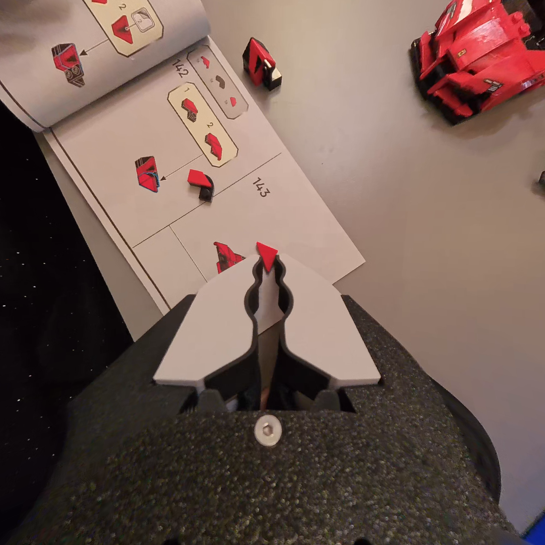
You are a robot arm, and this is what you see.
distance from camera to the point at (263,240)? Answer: 0.149 m
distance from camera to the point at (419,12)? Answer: 0.161 m
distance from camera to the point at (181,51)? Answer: 0.153 m
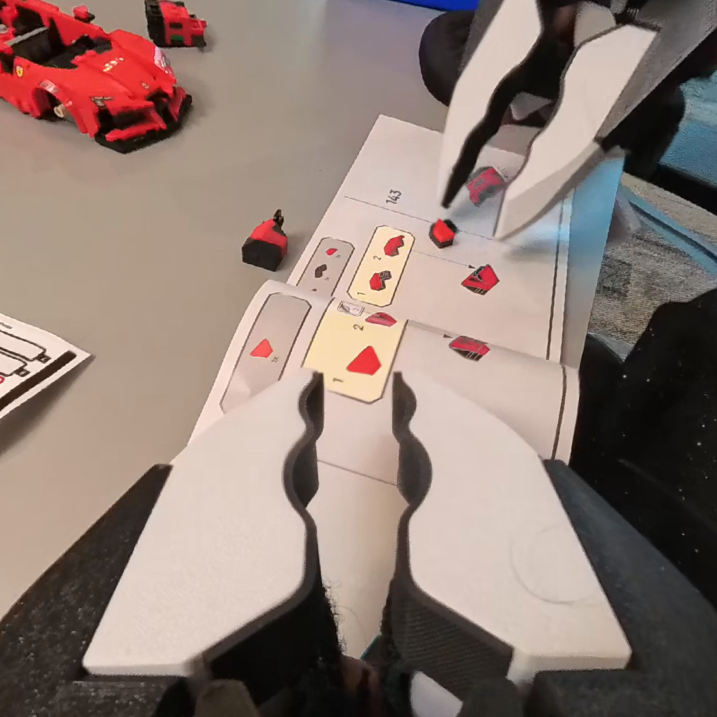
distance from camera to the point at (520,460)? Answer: 0.093 m
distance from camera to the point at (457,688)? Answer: 0.068 m
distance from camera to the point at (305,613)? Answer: 0.067 m
